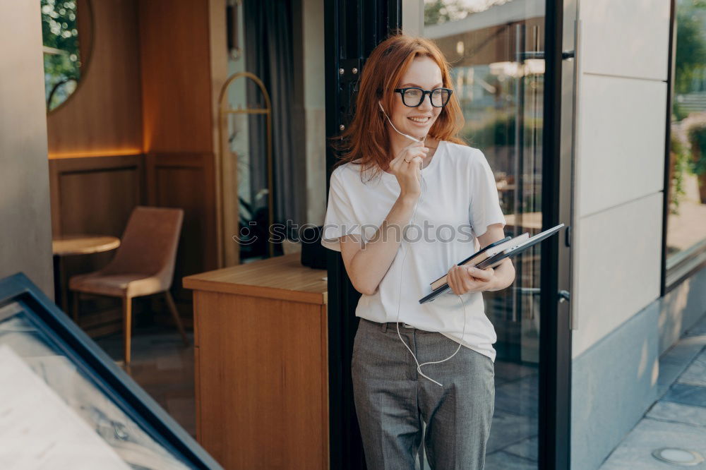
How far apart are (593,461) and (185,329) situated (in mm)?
3317

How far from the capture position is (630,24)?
3502mm

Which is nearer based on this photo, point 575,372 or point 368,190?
point 368,190

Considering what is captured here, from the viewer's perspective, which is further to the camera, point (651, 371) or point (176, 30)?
point (176, 30)

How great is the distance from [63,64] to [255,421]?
12.1ft

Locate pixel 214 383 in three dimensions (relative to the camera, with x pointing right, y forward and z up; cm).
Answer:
(-48, 266, -52)

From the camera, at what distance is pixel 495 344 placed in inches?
100

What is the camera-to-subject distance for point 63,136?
5.24 meters

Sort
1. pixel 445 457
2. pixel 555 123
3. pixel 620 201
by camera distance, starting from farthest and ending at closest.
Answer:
pixel 620 201 > pixel 555 123 > pixel 445 457

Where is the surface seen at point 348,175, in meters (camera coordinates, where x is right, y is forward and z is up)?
(-0.01, 1.72, 0.13)

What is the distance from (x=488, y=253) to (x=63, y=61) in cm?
458

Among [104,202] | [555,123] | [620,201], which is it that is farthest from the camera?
[104,202]

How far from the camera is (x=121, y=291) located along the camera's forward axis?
472 cm

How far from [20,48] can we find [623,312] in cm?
310

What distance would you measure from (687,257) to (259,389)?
173 inches

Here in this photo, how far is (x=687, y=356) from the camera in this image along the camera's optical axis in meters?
5.27

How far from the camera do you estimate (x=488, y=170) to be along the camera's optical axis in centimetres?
169

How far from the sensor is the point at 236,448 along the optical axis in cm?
263

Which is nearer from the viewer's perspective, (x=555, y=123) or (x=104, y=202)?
(x=555, y=123)

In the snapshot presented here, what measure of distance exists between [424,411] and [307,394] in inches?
31.3

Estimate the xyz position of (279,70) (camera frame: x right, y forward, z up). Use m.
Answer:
(-0.60, 6.27, 1.36)

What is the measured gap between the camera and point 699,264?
602 cm

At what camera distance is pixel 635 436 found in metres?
3.82
